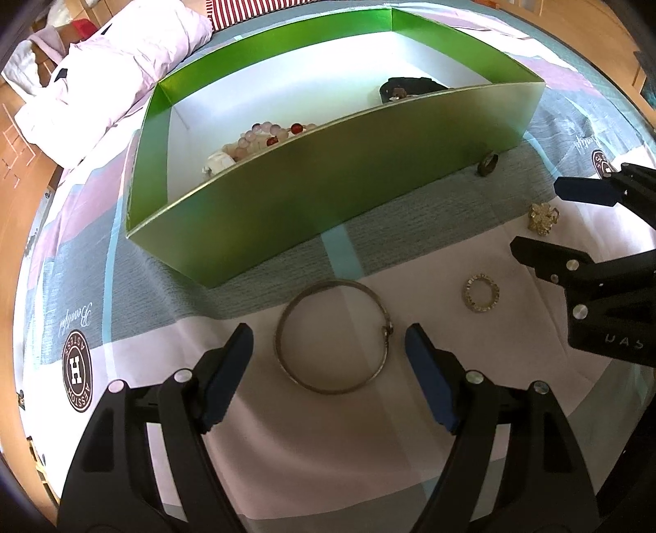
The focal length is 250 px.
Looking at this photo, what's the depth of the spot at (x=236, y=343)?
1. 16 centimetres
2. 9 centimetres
2. 9 centimetres
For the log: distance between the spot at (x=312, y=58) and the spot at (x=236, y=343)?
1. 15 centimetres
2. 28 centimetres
2. 28 centimetres
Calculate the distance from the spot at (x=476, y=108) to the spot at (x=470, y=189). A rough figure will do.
6 centimetres.
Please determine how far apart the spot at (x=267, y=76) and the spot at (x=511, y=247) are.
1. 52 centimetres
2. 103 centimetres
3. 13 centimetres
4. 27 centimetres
4. 27 centimetres
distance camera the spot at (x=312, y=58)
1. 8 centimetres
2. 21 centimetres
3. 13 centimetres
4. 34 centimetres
2. 21 centimetres
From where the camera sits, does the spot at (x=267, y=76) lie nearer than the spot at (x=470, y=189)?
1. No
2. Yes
1. No
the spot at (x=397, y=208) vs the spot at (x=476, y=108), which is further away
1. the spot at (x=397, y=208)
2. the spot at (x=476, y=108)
1. the spot at (x=397, y=208)
